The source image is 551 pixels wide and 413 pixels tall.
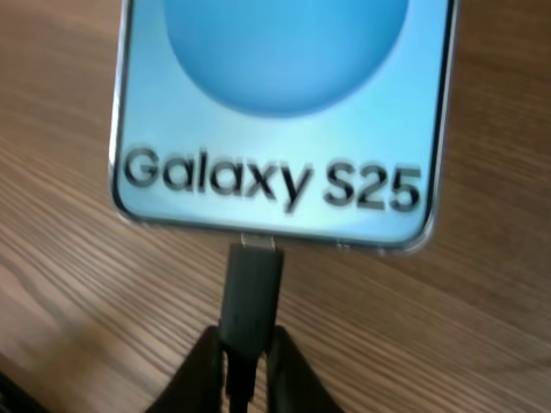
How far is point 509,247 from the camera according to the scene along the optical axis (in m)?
0.23

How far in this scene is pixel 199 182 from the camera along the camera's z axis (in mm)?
80

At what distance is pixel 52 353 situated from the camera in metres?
0.34

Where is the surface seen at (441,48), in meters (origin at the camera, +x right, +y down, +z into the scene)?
(0.033, -0.031, 0.076)

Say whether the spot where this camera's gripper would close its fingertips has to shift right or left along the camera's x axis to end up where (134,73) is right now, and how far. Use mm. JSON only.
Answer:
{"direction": "left", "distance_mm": 23}

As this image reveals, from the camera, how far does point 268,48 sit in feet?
0.26

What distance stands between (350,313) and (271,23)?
21.7 centimetres

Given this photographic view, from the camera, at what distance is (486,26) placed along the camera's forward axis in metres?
0.23

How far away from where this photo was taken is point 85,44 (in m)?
0.32

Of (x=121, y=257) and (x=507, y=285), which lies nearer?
(x=507, y=285)

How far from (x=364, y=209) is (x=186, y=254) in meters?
0.23

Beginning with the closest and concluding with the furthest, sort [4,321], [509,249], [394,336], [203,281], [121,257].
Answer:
[509,249]
[394,336]
[203,281]
[121,257]
[4,321]

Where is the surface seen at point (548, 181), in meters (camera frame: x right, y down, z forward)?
(0.154, -0.014, 0.222)

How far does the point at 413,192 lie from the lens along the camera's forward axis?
77 mm

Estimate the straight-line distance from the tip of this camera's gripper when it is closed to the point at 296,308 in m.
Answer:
0.18

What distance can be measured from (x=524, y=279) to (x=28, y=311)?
1.344 ft

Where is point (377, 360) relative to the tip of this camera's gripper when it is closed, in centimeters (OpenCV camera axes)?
(7.5, 6.8, 15.8)

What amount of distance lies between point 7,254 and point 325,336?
0.32 meters

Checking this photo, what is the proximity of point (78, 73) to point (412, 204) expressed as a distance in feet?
1.10

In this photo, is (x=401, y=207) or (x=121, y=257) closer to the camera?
(x=401, y=207)

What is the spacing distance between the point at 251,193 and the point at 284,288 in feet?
0.66

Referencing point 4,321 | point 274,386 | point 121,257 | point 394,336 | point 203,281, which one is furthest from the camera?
point 4,321

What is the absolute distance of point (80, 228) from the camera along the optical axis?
322 millimetres

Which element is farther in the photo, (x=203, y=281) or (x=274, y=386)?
(x=203, y=281)

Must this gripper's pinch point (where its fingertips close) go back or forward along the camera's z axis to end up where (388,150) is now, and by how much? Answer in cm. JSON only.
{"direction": "back", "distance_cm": 1.8}

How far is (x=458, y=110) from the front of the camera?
23.4 cm

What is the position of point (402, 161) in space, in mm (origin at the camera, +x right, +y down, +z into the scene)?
(25, -9, 77)
